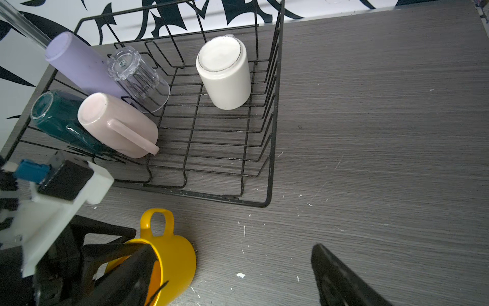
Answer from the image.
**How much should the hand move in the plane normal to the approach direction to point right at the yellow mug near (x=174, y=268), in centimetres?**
Left by 7.1 cm, down by 12.5 cm

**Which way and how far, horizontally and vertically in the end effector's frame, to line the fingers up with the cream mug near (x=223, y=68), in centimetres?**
Left by 1.2 cm, up by 8.0 cm

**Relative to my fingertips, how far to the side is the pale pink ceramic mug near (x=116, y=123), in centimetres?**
Left by 17.2 cm

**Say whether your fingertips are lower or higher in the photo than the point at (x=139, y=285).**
Higher

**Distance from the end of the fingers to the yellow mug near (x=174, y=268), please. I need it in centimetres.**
16.0 cm

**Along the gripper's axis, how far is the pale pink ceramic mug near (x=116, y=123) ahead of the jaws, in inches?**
7.4 in

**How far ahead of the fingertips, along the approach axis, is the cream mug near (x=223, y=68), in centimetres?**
21.9 cm

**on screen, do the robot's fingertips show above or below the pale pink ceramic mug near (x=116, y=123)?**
Below

